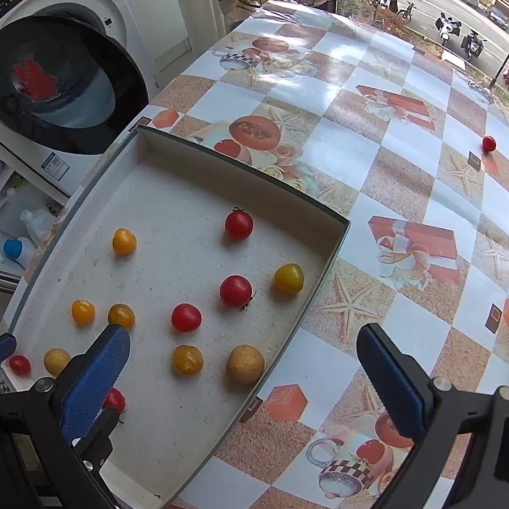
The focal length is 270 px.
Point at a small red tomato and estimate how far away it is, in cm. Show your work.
Location: (186, 319)
Edge pixels: (171, 317), (201, 317)
Size in the image = 201 − 171 = 30 px
Real size ≈ 2.2 cm
Distance = focal length × real size / size in the image = 270 × 2.2 / 30 = 19.8 cm
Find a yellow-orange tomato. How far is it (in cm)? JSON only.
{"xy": [82, 309], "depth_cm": 19.6}
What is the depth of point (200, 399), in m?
0.184
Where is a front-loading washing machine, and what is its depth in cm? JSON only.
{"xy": [53, 54], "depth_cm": 32.9}
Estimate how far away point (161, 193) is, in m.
0.239
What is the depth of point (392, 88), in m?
0.258
